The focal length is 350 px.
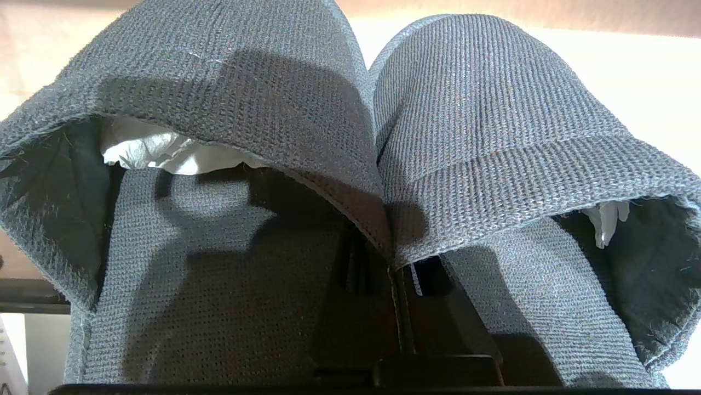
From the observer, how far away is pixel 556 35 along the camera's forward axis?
490 millimetres

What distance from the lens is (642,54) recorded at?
49.2 centimetres

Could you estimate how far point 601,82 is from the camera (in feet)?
1.63

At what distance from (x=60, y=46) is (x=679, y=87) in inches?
34.54

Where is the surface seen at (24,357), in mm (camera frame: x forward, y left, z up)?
(291, 272, -132)

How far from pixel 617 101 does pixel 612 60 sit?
5.8cm

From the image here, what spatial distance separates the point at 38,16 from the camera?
1.615 ft

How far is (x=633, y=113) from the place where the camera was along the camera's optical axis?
1.645ft

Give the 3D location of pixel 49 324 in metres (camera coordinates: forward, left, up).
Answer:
(0.285, 0.247, -0.103)

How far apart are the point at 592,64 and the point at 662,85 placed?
0.345 feet

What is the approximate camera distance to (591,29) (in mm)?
489

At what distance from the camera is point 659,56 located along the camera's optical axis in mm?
492

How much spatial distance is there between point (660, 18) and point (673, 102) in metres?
0.12

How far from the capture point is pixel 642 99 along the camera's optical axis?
1.637ft

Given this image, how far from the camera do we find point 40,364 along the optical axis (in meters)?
0.29

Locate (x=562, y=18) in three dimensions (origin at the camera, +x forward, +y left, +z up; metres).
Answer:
(0.488, -0.291, 0.248)
